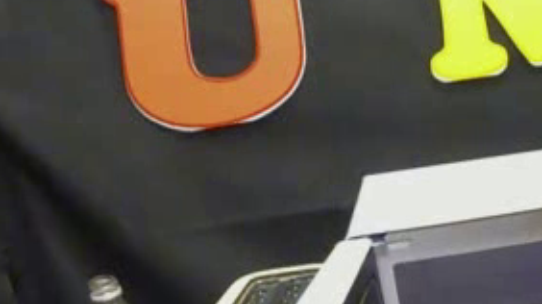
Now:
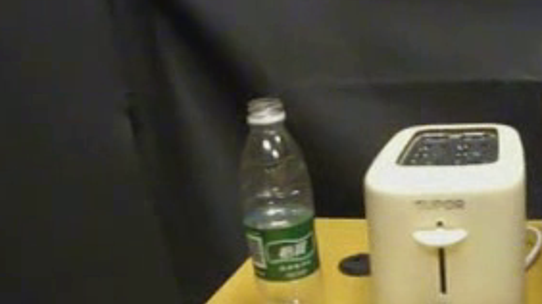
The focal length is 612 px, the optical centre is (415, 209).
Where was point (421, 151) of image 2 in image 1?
[252, 301]
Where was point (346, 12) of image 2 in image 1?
[188, 159]
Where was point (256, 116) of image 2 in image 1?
[96, 293]
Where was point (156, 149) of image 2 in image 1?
[36, 296]
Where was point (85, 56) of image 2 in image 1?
out of view
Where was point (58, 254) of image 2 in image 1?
out of view
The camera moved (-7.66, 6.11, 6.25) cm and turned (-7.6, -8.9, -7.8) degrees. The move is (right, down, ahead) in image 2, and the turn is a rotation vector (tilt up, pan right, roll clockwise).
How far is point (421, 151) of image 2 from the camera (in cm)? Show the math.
Same point in image 1: (252, 301)
Lens distortion: too large to triangulate
Depth by eye ≈ 49.2 cm
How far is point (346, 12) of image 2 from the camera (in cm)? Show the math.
Same point in image 1: (188, 159)
Lens distortion: too large to triangulate
Depth by eye ≈ 72.4 cm
